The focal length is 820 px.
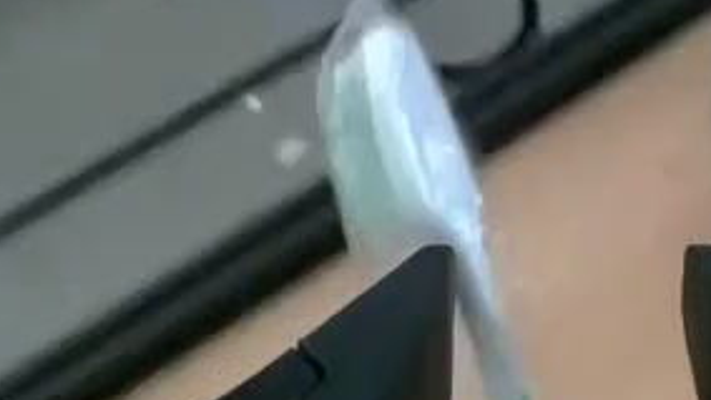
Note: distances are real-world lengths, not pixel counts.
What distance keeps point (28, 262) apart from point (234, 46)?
0.57 meters

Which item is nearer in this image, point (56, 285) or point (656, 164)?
point (656, 164)

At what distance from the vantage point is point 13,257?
1598 millimetres

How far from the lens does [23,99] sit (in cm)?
187.9

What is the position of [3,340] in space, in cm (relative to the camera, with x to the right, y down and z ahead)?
(-57.4, 22.9, 148.8)

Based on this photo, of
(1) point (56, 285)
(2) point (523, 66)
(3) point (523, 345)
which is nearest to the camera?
(3) point (523, 345)

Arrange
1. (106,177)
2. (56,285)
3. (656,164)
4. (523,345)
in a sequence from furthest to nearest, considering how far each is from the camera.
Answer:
(106,177) → (56,285) → (656,164) → (523,345)

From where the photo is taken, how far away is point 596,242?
0.25m

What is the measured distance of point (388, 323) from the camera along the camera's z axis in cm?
8.3

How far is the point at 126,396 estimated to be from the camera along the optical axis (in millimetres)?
275

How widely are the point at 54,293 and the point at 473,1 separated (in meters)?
0.94

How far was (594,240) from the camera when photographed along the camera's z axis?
252 millimetres

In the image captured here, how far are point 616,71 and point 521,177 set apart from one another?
0.06 metres

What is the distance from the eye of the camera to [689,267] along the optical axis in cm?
9.9

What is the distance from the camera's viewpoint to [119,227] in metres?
1.55

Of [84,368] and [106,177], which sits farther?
[106,177]

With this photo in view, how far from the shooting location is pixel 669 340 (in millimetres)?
225

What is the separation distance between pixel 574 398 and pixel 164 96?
5.237 feet

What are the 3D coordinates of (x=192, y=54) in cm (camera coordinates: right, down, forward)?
(-34.0, -31.5, 179.4)

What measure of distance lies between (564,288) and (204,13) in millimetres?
1730

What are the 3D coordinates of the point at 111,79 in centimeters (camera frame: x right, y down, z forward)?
(-50.9, -26.3, 182.5)

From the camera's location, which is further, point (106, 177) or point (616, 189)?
point (106, 177)

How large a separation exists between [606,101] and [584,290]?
7.7 cm
